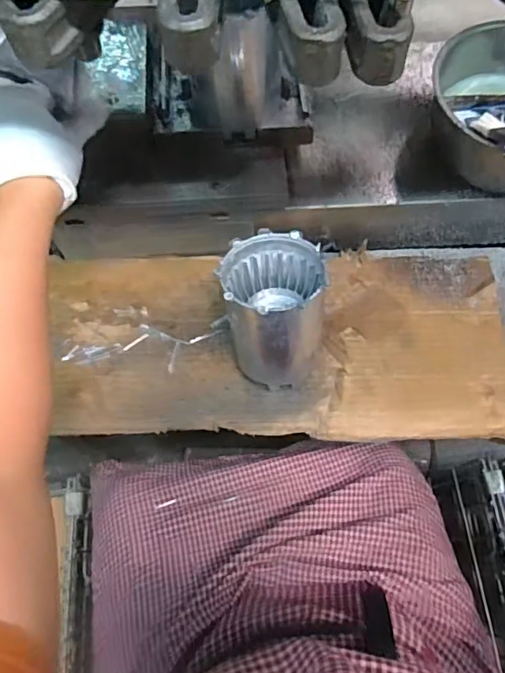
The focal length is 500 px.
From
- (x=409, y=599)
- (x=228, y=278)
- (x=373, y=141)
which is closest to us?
(x=228, y=278)

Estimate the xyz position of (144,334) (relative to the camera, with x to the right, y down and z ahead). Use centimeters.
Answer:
(-11.3, -0.1, 54.2)

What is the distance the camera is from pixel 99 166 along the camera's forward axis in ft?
1.654

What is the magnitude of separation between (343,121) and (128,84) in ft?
0.813

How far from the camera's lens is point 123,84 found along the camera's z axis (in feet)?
1.619

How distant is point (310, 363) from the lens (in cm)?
49.0

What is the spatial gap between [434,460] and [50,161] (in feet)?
3.505

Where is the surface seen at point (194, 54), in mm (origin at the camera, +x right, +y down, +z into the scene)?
(-30, -150, 283)

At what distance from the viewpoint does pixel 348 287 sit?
1.818 ft

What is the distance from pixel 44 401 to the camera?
1.180ft

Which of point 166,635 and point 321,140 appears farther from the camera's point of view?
point 321,140

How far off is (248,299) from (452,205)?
256 millimetres

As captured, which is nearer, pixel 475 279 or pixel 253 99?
pixel 253 99

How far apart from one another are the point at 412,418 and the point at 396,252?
20.5 cm

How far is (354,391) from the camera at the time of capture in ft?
1.620

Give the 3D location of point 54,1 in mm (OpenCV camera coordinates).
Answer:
(-100, -171, 278)

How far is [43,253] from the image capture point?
15.37 inches

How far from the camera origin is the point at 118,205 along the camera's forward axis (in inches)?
20.87

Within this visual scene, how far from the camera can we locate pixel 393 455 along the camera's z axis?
0.675 metres

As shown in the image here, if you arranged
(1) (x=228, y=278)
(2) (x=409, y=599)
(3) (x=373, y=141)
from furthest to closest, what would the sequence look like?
(3) (x=373, y=141), (2) (x=409, y=599), (1) (x=228, y=278)

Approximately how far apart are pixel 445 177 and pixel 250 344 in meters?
0.300

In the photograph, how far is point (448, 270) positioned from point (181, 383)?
1.053ft

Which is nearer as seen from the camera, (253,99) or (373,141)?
(253,99)
